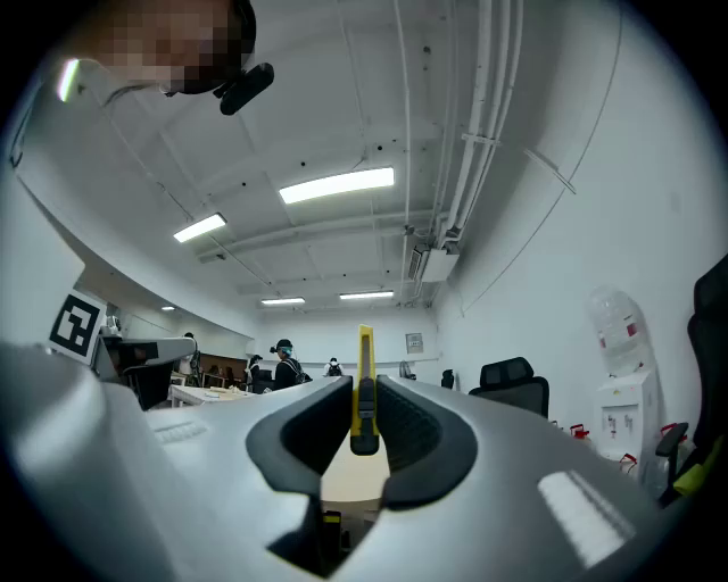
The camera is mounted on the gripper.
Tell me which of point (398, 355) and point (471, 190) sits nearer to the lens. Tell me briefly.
Point (471, 190).
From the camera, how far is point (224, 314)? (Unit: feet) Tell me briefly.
The camera is 13.2 feet from point (224, 314).
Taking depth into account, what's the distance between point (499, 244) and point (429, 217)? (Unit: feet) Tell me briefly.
Somewhere around 4.3 feet.
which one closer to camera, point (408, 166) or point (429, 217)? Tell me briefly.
That would be point (408, 166).
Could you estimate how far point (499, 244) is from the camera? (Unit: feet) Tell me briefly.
Roughly 6.1 feet from the viewpoint.
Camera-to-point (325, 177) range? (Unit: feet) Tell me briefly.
The camera is 5.0 feet from point (325, 177).
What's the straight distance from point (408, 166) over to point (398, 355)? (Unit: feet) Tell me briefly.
Just about 15.4 feet.
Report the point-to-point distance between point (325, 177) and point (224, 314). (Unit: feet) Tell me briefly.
15.3 feet
